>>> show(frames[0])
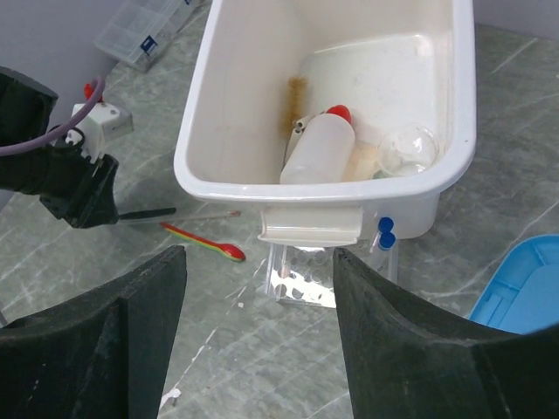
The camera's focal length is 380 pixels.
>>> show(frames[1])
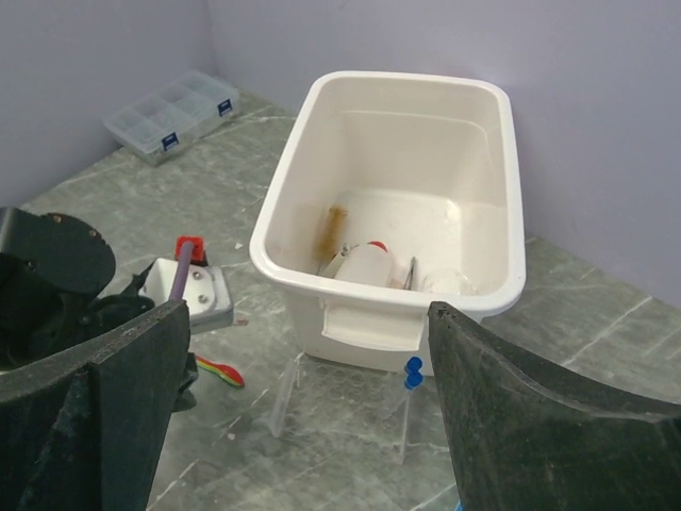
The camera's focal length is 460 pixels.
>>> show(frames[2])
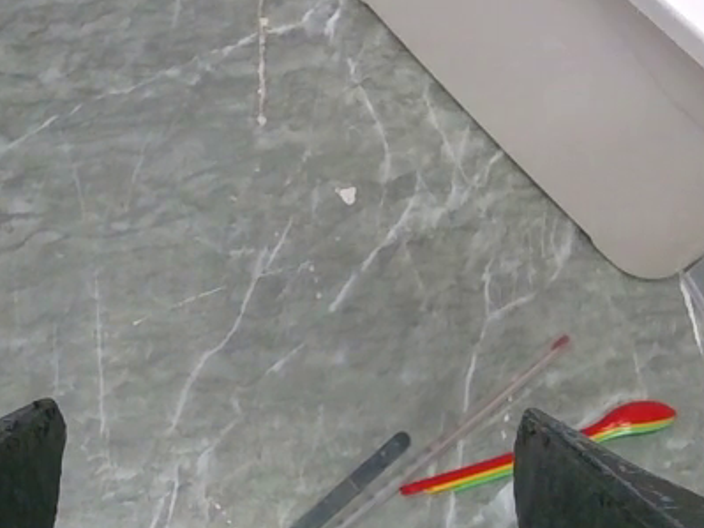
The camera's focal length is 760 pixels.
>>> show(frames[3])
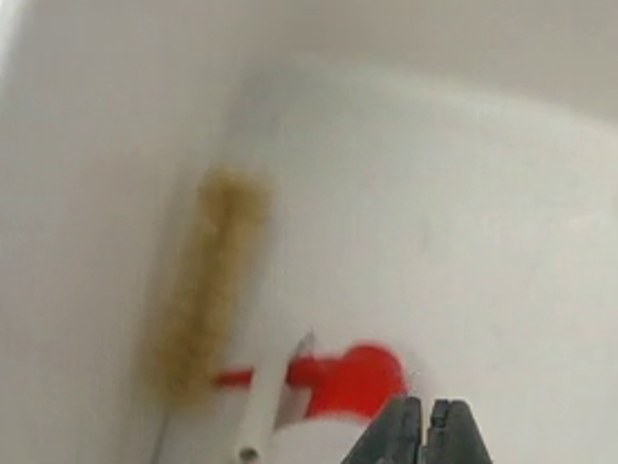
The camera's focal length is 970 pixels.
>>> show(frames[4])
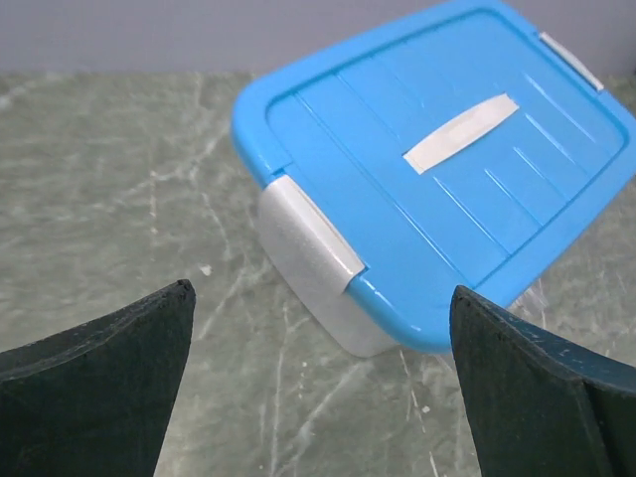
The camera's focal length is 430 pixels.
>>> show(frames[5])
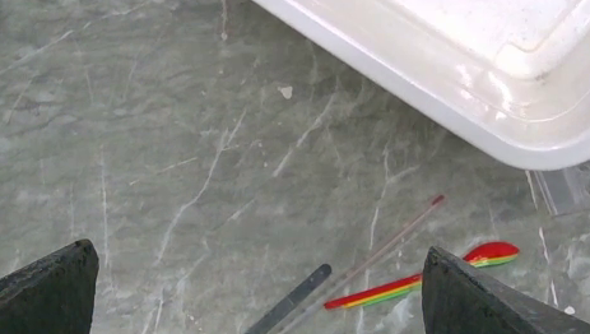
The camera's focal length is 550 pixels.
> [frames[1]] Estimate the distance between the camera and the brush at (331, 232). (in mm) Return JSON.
{"estimate_mm": 588}
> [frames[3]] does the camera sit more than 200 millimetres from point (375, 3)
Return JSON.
{"estimate": true}
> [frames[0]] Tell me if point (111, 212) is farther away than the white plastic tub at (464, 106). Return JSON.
{"estimate": true}
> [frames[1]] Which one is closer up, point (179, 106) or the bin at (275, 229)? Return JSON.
{"estimate": "bin at (275, 229)"}
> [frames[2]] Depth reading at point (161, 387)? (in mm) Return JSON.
{"estimate_mm": 382}
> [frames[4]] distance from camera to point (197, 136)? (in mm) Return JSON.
{"estimate_mm": 508}
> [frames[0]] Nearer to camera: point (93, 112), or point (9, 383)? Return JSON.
{"estimate": "point (9, 383)"}
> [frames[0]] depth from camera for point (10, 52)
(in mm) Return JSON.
{"estimate_mm": 610}
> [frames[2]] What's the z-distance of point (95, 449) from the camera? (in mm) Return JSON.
{"estimate_mm": 367}
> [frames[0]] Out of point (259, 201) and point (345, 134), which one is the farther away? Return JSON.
{"estimate": "point (345, 134)"}
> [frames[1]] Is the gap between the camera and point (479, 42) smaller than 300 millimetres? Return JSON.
{"estimate": false}
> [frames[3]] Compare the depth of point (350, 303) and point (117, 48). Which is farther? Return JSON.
{"estimate": "point (350, 303)"}
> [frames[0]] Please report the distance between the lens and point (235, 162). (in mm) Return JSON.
{"estimate_mm": 382}
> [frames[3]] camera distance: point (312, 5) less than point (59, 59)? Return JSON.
{"estimate": false}
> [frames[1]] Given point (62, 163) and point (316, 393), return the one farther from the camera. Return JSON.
{"estimate": "point (62, 163)"}
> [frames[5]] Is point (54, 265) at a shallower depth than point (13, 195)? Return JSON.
{"estimate": true}
